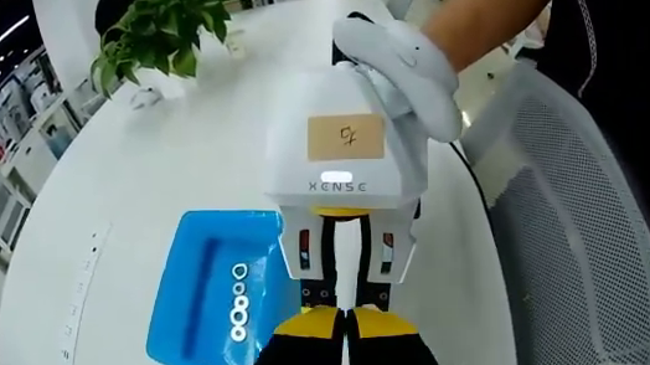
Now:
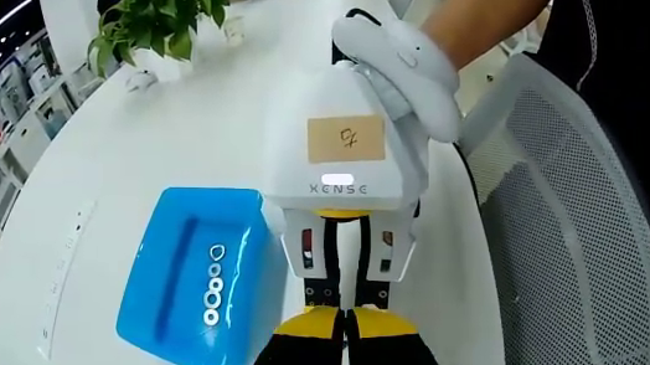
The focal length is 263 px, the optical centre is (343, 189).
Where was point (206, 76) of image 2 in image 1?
[211, 92]
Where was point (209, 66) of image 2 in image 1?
[213, 81]
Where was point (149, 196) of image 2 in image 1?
[166, 218]
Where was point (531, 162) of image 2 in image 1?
[535, 166]
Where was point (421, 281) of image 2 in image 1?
[435, 288]
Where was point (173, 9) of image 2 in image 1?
[174, 27]
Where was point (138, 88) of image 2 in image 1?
[143, 106]
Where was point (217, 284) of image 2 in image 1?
[243, 302]
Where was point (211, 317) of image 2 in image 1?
[238, 333]
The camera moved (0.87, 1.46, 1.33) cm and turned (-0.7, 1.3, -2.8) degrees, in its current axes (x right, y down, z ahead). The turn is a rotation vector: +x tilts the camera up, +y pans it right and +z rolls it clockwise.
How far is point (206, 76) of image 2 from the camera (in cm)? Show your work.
In image 1: (211, 92)
Lens distortion: too large to triangulate
Depth ≈ 52.1 cm
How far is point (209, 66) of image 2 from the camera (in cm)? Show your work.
In image 1: (213, 81)
Lens distortion: too large to triangulate
Depth ≈ 56.0 cm
